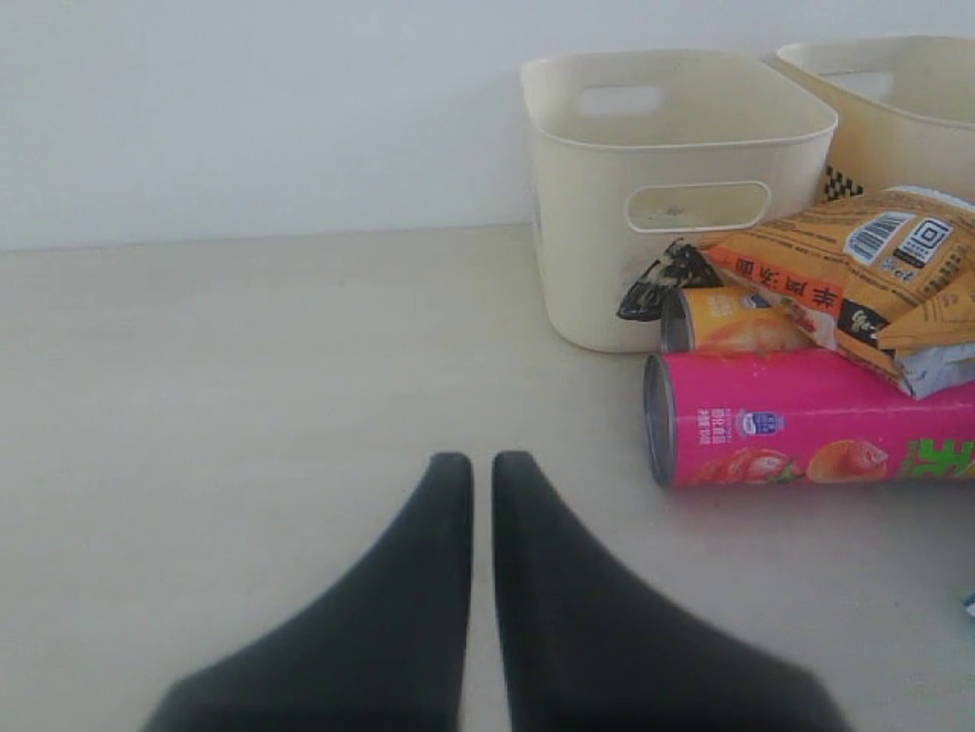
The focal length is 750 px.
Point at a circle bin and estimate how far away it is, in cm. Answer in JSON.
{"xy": [664, 151], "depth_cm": 39.3}
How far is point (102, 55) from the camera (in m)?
0.592
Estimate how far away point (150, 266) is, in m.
0.634
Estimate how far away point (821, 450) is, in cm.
34.6
